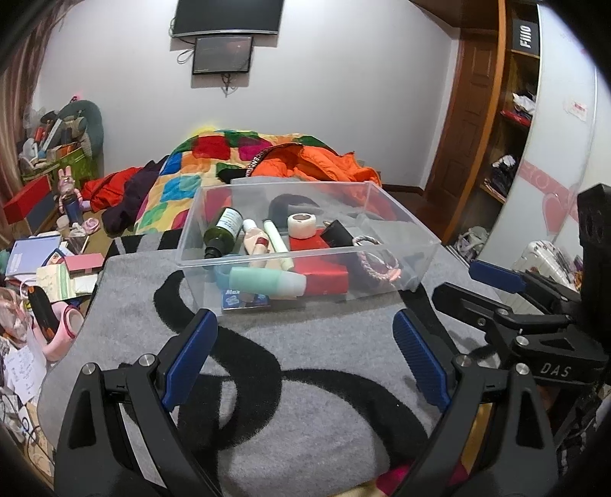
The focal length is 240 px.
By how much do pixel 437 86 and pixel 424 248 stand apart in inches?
97.04

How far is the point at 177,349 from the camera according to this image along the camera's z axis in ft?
0.243

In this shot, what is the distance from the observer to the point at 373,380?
0.555 ft

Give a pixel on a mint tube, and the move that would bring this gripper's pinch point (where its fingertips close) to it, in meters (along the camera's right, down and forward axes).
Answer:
[267, 280], offset (-0.033, -0.006, 0.067)

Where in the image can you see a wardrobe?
[511, 114]

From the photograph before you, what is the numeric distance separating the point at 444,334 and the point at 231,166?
2.636 feet

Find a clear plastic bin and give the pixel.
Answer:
[305, 254]

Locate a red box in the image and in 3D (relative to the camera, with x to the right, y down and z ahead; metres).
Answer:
(326, 277), at (0.019, 0.028, 0.214)

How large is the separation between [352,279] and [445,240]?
1.515 metres

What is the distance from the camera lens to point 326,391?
15.9 centimetres

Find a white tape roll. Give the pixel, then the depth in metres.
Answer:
[301, 220], 0.313 metres

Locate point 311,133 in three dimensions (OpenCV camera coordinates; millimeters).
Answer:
(45, -916, 1745)

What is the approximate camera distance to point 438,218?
200.0 cm

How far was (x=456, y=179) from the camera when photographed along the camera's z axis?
6.128 ft

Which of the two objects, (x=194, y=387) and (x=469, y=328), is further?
(x=469, y=328)

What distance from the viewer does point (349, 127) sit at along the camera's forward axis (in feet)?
5.881

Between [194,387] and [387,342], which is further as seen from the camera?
[387,342]

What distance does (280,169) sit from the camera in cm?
60.0

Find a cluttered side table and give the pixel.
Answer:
[45,263]

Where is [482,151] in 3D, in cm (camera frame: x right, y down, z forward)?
(103.9, -56.1, 100.6)

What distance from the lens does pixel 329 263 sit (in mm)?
202

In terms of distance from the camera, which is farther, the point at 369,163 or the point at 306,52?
the point at 369,163

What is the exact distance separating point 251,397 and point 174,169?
77.5cm
